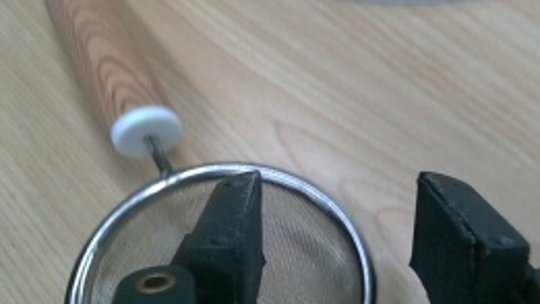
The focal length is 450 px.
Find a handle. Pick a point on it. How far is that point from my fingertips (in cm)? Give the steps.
Where the fingertips would meet: pixel (348, 220), depth ≈ 11.2 cm
Handle: pixel (114, 75), depth ≈ 13.5 cm
Ahead = object depth - fingertip depth = 13.5 - 11.2 = 2.3 cm
Right of the fingertips ≈ -6.9 cm
Down from the fingertips ≈ -4.2 cm
Total distance = sqrt(ahead^2 + right^2 + down^2) = sqrt(2.3^2 + (-6.9)^2 + (-4.2)^2) = 8.4 cm
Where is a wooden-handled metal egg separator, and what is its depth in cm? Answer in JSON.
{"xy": [315, 302], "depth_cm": 12.6}
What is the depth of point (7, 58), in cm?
17.5
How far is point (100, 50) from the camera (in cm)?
14.2
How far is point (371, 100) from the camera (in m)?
0.16
